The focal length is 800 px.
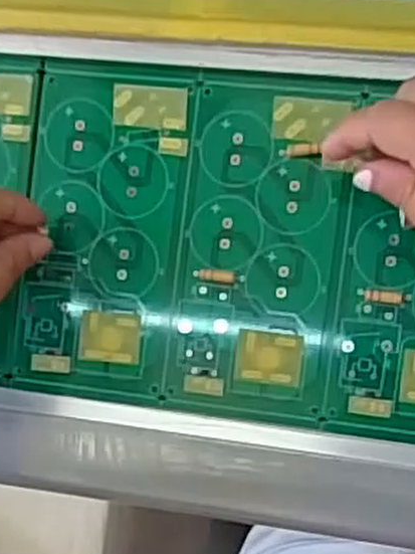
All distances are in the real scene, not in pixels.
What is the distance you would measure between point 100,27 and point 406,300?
0.196 m

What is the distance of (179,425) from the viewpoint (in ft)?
1.250

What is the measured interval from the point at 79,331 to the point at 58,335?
11 mm

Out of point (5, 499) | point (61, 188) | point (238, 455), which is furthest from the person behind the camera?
point (5, 499)

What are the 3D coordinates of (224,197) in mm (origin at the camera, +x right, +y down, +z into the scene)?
(8, -37, 398)

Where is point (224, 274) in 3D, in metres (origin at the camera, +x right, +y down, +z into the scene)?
(0.008, 0.000, 0.393)

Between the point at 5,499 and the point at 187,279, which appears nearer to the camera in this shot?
the point at 187,279

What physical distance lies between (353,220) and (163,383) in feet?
0.395

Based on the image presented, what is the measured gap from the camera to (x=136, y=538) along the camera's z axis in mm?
681

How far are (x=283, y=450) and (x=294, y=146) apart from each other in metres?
0.145

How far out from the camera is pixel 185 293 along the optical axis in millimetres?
396

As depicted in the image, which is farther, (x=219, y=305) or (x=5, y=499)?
(x=5, y=499)

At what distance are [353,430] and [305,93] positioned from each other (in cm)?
16.2

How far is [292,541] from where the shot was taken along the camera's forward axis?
55.2cm

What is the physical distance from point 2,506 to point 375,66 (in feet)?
1.390

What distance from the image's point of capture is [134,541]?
2.217 feet

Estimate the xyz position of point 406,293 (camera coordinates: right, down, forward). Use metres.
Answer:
(0.093, 0.008, 0.377)

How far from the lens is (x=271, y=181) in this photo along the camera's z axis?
39.6cm

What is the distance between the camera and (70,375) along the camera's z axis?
40.2 cm

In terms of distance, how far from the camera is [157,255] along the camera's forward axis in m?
0.401

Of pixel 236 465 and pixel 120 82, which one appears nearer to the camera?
pixel 236 465

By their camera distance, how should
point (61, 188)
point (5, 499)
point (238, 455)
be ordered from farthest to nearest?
point (5, 499)
point (61, 188)
point (238, 455)

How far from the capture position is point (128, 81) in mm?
413
